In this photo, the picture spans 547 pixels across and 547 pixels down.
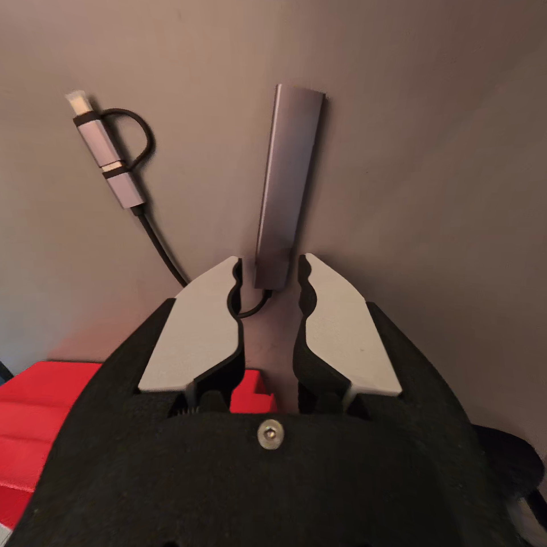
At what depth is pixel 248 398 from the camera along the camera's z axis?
182mm

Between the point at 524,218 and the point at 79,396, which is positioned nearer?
the point at 79,396

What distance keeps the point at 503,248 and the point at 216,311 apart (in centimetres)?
15.0

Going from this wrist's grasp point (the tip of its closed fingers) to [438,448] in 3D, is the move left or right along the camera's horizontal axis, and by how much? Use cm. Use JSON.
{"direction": "right", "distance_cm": 3.8}

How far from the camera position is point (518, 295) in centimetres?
13.1

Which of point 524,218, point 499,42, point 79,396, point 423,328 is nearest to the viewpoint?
point 79,396

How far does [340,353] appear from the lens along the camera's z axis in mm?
72

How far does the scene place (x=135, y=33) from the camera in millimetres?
107

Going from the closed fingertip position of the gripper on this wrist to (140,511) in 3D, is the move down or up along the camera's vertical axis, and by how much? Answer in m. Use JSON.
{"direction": "down", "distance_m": 0.049}

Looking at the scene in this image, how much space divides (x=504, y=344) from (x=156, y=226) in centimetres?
24.0

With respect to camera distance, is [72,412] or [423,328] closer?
[72,412]

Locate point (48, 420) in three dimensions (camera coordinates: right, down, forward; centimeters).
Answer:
(-17.5, 11.5, 17.9)

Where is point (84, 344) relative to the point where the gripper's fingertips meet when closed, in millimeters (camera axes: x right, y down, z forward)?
(-193, 81, 92)

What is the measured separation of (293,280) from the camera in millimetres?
155

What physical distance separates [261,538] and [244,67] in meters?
0.154

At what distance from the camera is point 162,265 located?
0.169 meters

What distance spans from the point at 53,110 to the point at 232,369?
176 millimetres

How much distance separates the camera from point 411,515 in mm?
40

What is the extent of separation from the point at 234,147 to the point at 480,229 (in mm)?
135

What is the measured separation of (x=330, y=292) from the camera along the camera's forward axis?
98 mm

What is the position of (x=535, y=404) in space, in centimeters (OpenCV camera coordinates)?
(19.0, 9.5, 16.6)

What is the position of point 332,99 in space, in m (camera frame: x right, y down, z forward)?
(0.027, -0.080, 0.105)

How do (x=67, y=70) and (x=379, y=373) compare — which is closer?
(x=379, y=373)

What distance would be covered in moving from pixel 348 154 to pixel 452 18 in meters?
0.055

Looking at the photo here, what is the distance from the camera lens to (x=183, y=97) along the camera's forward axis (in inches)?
4.55

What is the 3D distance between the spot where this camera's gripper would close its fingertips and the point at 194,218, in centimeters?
5.6

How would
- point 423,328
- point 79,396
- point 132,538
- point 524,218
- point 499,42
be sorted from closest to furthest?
point 132,538 → point 79,396 → point 499,42 → point 524,218 → point 423,328
